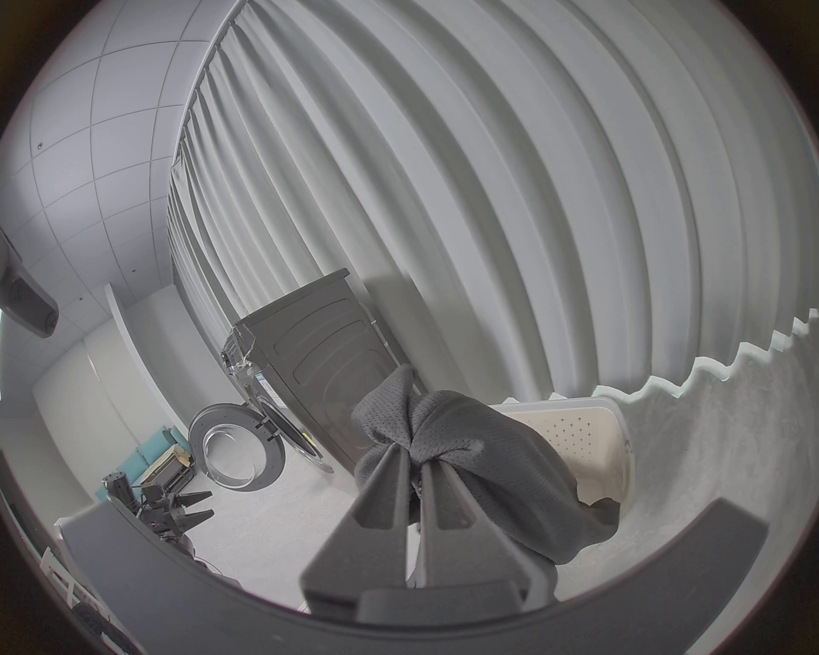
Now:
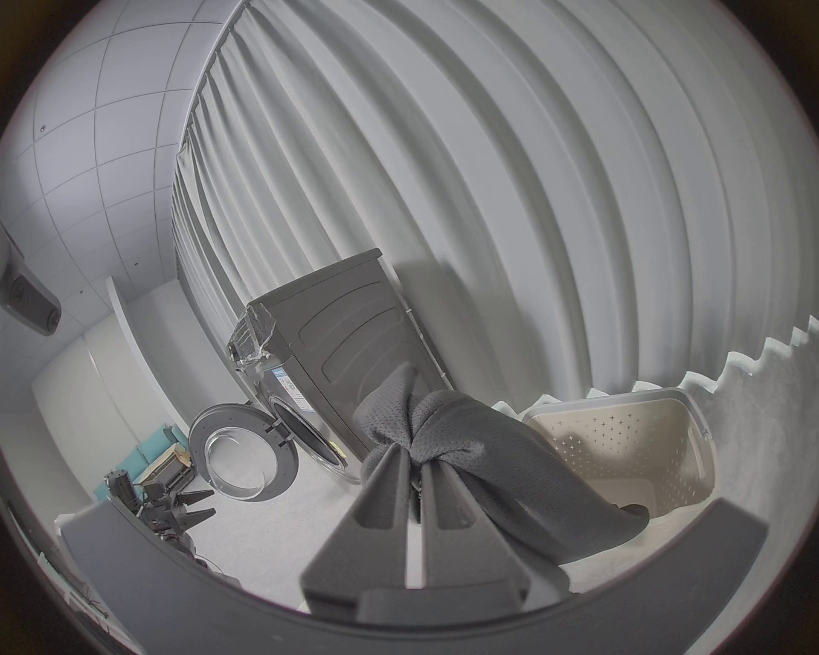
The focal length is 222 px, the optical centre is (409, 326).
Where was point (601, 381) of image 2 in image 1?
[560, 385]
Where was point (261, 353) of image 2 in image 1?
[245, 362]
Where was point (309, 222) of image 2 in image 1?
[292, 239]
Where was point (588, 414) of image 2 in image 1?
[523, 417]
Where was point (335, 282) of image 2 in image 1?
[305, 302]
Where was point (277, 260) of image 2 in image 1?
[265, 273]
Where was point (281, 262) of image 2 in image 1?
[269, 275]
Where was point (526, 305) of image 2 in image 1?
[482, 315]
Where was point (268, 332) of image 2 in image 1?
[250, 346]
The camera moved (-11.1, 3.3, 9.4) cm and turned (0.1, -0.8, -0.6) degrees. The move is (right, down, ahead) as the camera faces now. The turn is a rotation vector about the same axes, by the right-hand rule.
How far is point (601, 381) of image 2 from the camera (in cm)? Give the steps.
In image 1: (560, 385)
Lens distortion: too large to triangulate
Depth ~ 63.8 cm
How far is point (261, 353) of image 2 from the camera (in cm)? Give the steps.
In image 1: (245, 362)
Lens distortion: too large to triangulate
Depth ~ 36.8 cm
